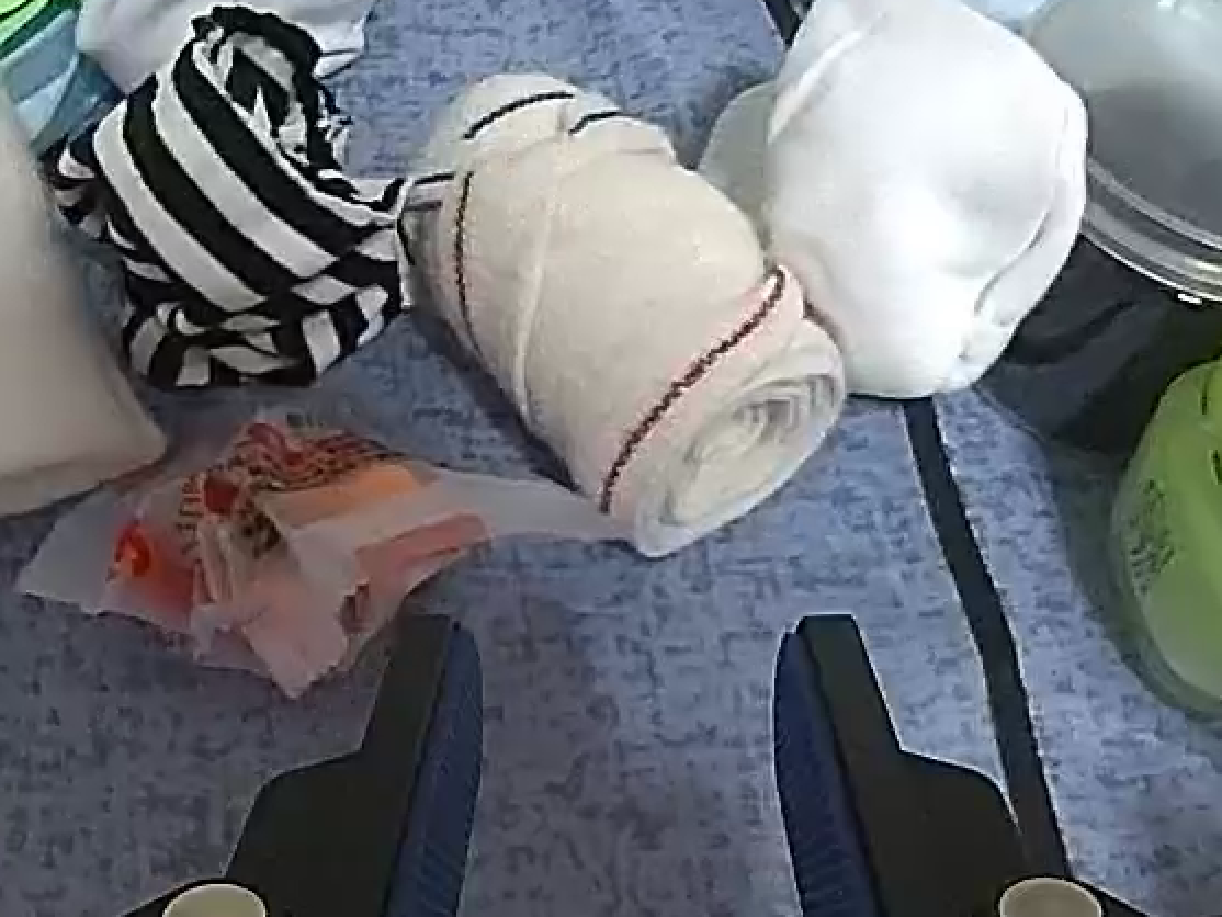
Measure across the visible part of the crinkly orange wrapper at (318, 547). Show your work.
True span ≈ 3.8 cm
Opposite edges: (281, 692), (348, 433)
Span in the image = √((348 − 281)² + (692 − 433)²) = 268 px
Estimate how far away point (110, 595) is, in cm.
17.8
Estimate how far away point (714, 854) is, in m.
0.182
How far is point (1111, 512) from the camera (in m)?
0.229
